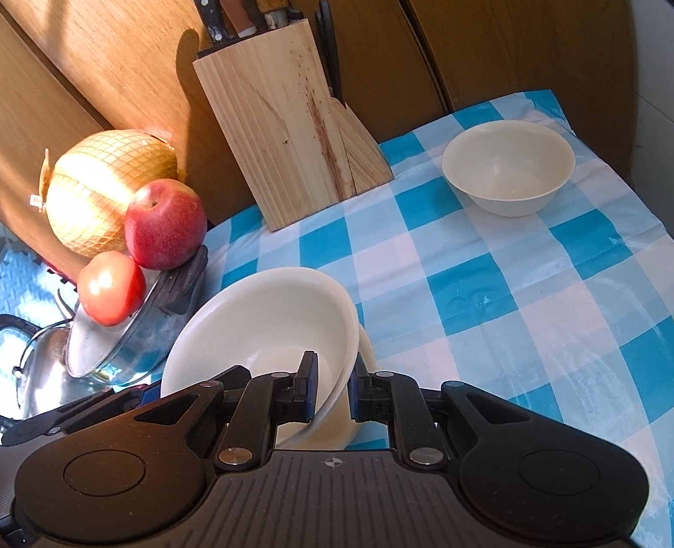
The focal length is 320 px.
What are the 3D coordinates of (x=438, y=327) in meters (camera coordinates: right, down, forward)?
(0.071, 0.037, 0.216)

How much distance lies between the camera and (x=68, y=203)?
228mm

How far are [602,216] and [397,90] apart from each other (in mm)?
261

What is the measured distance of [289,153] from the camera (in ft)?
0.998

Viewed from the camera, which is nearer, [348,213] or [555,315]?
[555,315]

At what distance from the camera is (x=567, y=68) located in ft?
0.931

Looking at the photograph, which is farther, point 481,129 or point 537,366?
point 481,129

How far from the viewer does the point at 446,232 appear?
26.2 centimetres

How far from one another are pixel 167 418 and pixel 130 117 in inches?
15.30

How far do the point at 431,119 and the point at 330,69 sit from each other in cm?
16.3

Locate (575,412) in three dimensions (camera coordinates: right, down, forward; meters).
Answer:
(0.140, 0.079, 0.137)

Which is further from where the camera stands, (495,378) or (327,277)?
(495,378)

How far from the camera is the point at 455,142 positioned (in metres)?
0.260

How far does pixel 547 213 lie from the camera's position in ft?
0.730

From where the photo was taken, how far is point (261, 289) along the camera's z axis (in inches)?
6.83

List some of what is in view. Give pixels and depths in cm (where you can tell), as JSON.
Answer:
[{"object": "large bowl", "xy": [265, 322], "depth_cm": 17.8}, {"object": "small cream bowl", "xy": [507, 167], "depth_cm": 25.6}, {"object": "kettle", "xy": [36, 366]}]

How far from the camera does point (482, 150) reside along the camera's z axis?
0.847ft

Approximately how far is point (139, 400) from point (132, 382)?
9.87 inches
